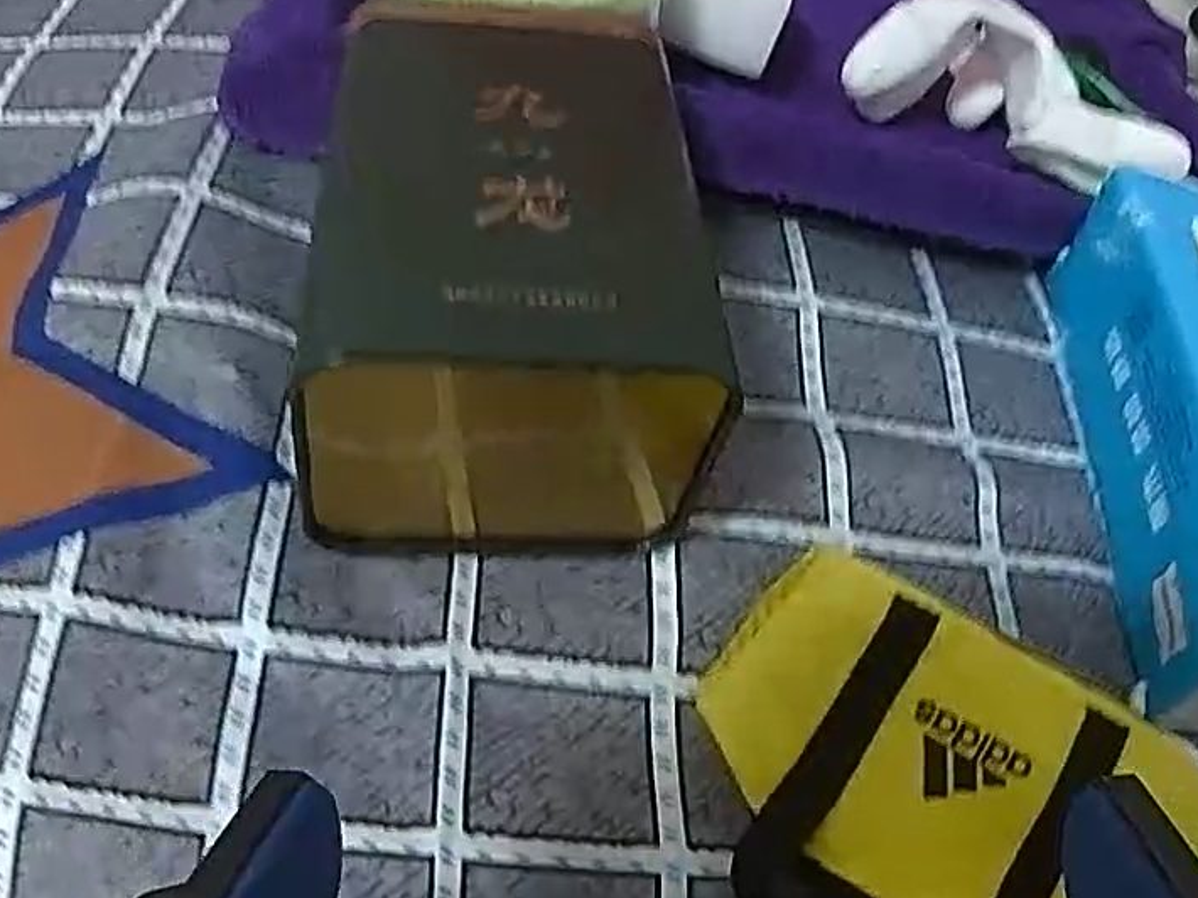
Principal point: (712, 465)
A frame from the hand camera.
1. Hey, could you tell me where the yellow pouch sits relative to the gripper camera? Give me x, y, z in centimetres, with the axes defined as x forward, y right, z up.
[19.5, 4.3, -5.1]
